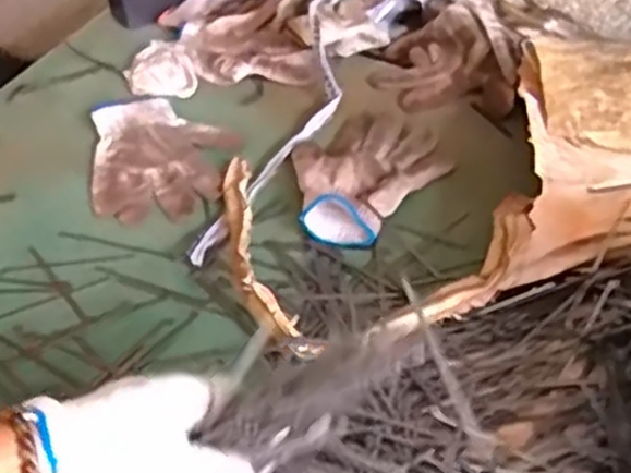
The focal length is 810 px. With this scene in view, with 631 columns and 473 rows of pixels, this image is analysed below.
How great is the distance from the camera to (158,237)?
0.71 m

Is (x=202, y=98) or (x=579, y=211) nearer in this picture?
(x=579, y=211)

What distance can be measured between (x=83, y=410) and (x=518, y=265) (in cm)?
36.5

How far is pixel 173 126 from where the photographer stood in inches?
32.41

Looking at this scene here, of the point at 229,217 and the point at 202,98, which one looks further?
the point at 202,98

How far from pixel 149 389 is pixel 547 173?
15.89 inches

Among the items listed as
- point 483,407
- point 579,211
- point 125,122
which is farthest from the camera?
point 125,122

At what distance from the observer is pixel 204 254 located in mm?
687

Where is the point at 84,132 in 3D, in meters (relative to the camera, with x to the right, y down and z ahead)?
(-0.234, -0.105, 0.828)

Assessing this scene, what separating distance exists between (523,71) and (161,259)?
40.1 cm

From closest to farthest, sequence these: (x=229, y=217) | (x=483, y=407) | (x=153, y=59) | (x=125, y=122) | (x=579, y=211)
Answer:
(x=483, y=407), (x=579, y=211), (x=229, y=217), (x=125, y=122), (x=153, y=59)

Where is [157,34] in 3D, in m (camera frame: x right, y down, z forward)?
(-0.192, -0.245, 0.991)

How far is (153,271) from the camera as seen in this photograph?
26.84 inches

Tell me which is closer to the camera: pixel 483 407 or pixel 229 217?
pixel 483 407

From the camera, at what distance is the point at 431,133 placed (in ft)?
2.58

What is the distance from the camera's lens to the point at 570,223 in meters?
0.63

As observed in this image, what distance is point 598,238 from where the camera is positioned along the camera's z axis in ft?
2.05

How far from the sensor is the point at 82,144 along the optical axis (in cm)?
81.3

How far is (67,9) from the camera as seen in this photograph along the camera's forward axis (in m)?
1.34

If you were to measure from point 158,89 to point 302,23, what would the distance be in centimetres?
17.5

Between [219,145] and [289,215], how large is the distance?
0.12m

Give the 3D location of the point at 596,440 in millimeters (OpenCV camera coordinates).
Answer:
(185, 135, 530)

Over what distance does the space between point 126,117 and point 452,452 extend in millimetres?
486
